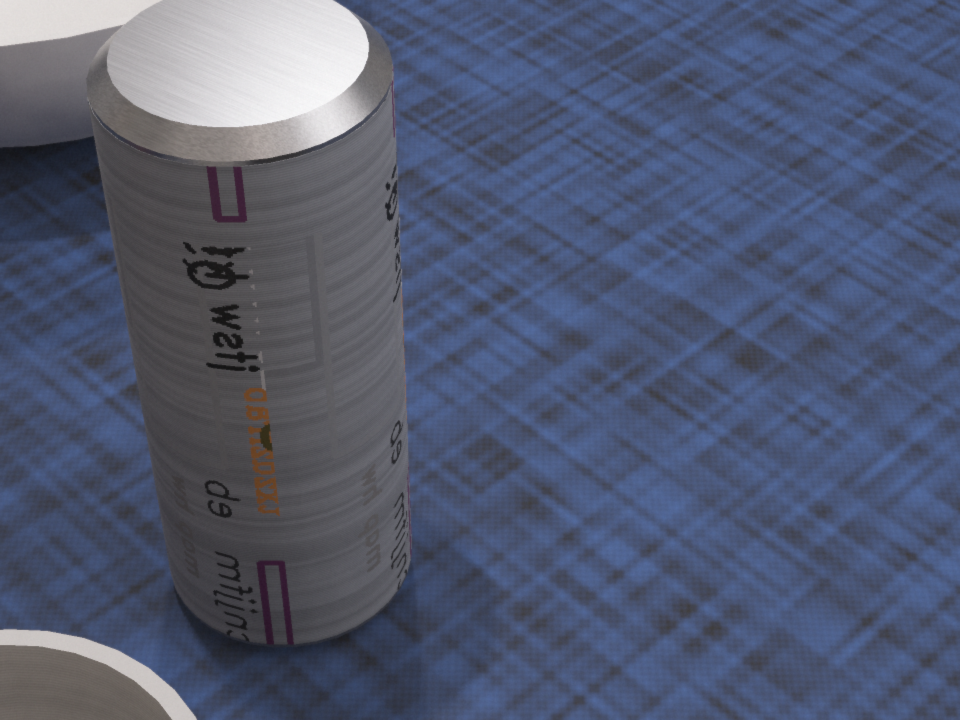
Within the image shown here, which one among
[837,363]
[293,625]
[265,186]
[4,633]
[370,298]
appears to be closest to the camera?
[4,633]

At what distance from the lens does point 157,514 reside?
0.418 m

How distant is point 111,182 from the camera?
316mm

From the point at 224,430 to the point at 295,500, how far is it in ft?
0.074

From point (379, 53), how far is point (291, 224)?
0.035 m

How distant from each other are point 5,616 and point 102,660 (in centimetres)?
12.7

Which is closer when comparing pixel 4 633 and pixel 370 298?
pixel 4 633

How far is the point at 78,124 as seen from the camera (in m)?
0.481

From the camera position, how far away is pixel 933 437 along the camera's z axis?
436 millimetres

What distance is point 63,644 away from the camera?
0.918 ft

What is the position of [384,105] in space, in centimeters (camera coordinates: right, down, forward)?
(-1.6, -4.4, 31.4)

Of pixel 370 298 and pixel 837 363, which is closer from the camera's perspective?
pixel 370 298

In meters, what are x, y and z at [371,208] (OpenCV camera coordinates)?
(-0.019, -0.027, 0.321)

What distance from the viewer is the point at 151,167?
0.304 m

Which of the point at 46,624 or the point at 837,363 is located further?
the point at 837,363

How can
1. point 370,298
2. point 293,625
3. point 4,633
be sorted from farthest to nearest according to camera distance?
point 293,625, point 370,298, point 4,633

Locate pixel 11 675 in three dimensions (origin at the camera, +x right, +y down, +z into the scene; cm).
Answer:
(-7.3, 4.9, 28.5)

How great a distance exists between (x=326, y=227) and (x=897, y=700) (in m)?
0.160

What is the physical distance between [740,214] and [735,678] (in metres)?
0.158

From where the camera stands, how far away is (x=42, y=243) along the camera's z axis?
49.0 centimetres

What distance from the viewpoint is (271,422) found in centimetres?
34.0

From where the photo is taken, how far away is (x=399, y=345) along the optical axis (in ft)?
1.165

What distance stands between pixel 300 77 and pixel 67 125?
7.37 inches
